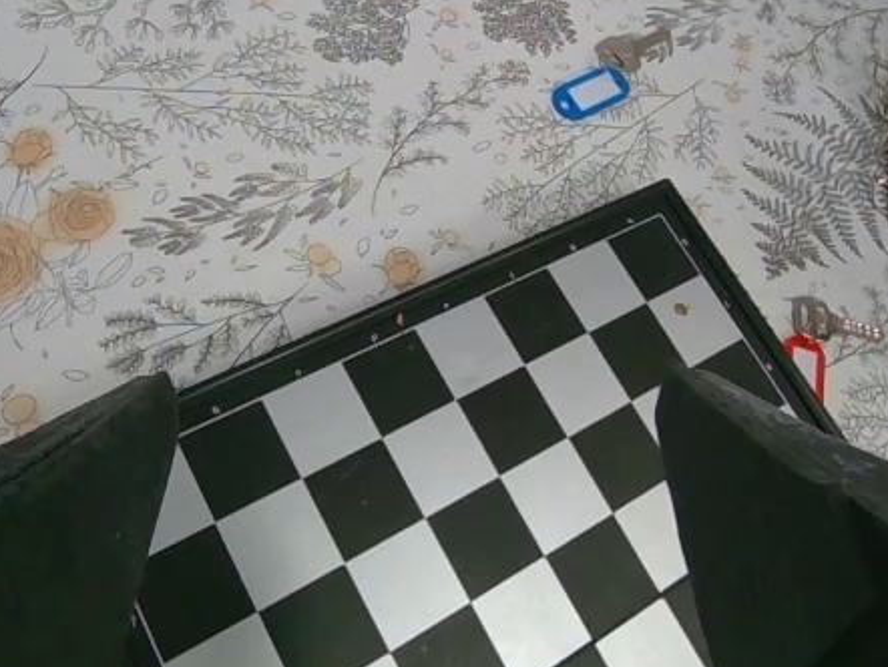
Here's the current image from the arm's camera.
Aligning the TCP with the blue-tagged key located at column 595, row 91 requires a shift to the right.
The forward offset of the blue-tagged key located at column 595, row 91 from the gripper's fingertips along the approach axis is 11.8 inches.
In the left-right direction, the floral table cover located at column 57, row 89 is displaced from the claw by 6.6 inches to the left.
Distance from the fingertips to the chessboard located at column 418, row 593: 7.9 inches.
